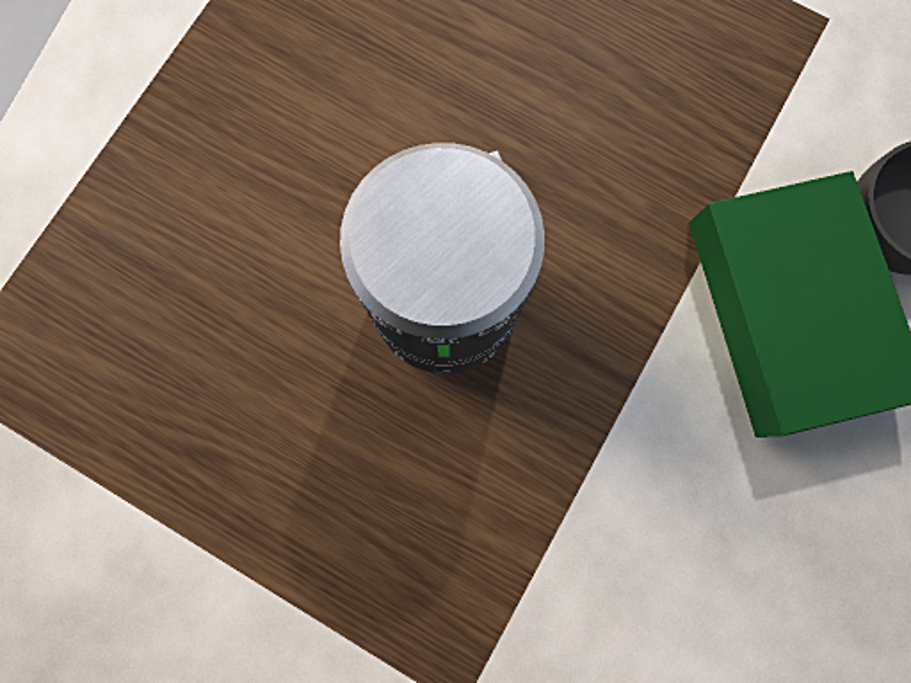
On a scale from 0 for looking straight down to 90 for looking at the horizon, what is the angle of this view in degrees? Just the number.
10
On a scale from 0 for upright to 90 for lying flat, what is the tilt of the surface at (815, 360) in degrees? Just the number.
90
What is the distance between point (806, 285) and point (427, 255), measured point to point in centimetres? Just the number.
19.7
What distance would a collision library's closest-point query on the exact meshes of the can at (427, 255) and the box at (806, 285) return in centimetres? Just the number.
9.9
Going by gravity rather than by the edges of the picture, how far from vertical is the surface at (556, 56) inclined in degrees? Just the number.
90
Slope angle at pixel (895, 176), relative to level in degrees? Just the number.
0
